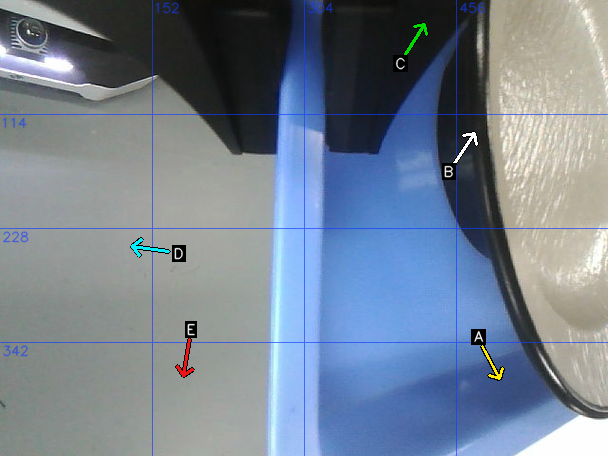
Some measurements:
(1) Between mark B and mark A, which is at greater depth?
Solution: Mark A.
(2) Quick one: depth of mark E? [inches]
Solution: 41.2 inches.
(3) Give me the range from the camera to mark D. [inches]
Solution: 38.6 inches.
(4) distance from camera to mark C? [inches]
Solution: 2.7 inches.
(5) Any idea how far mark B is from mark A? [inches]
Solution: 4.2 inches.
